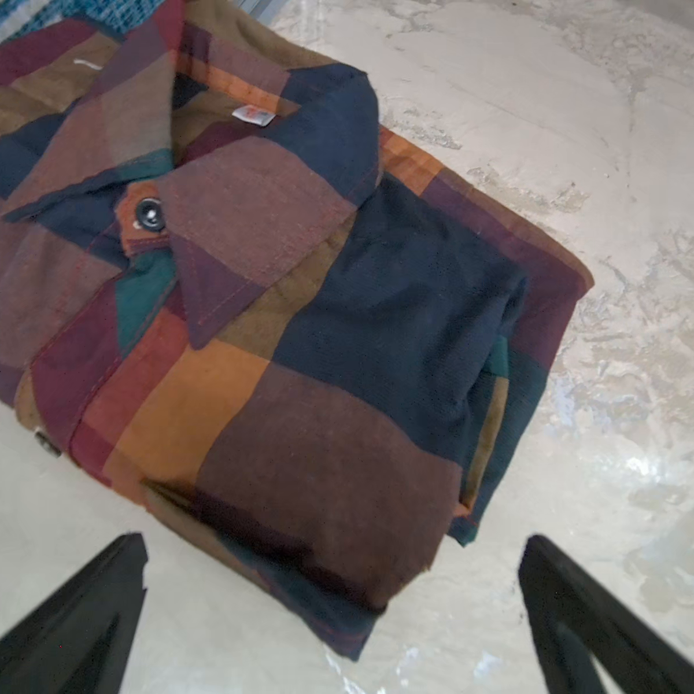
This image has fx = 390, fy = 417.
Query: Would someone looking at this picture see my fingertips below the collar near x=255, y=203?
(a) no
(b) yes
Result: b
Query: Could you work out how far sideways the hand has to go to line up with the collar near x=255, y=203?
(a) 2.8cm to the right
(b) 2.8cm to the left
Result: b
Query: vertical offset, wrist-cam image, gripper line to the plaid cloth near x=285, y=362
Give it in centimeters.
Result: 1.6cm up
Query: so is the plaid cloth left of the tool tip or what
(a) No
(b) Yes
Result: b
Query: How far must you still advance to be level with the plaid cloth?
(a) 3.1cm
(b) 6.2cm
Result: b
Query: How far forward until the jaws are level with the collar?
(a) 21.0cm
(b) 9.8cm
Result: b
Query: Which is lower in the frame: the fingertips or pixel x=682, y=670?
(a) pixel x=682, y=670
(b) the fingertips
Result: a
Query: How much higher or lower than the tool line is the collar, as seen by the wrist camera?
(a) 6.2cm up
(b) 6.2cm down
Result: a
